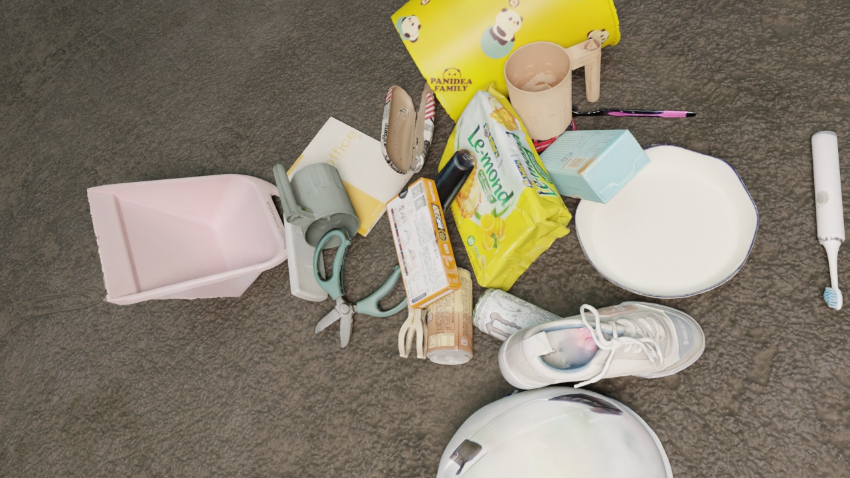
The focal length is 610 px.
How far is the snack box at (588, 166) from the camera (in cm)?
76.2
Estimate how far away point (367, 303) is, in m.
0.845
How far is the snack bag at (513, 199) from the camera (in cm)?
79.8
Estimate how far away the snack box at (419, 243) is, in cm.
77.9
